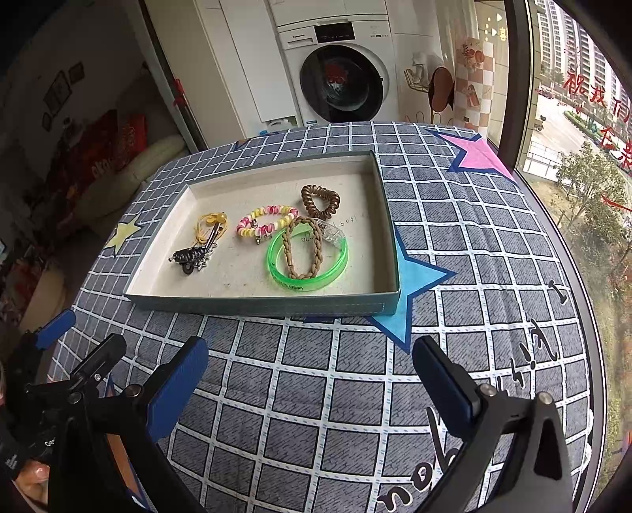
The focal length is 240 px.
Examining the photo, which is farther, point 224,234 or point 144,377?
point 224,234

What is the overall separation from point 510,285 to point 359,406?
0.575ft

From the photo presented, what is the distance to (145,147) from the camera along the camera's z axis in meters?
1.236

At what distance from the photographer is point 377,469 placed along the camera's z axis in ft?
0.392

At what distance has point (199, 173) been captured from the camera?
43.7 cm

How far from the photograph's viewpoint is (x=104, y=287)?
0.983 ft

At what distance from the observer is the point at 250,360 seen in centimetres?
18.8

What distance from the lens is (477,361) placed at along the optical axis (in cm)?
14.5

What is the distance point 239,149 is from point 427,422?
0.534m

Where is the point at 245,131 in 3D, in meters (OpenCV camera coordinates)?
(-0.346, -0.746, 1.126)

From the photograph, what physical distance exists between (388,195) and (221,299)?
21.8 centimetres

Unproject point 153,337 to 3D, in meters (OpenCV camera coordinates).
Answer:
(-0.173, 0.075, 0.222)

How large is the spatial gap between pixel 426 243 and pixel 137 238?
44.8cm

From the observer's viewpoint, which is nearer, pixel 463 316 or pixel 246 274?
pixel 463 316

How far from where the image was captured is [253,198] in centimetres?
31.9

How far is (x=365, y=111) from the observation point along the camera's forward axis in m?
1.035

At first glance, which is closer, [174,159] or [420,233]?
[420,233]
